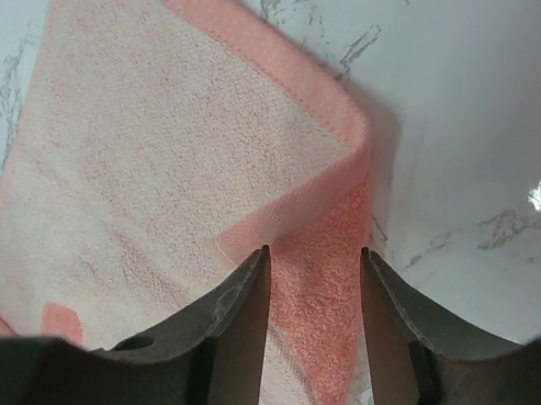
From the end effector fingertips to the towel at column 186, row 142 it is 8.9 centimeters.
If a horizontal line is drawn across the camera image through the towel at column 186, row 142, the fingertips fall below it.
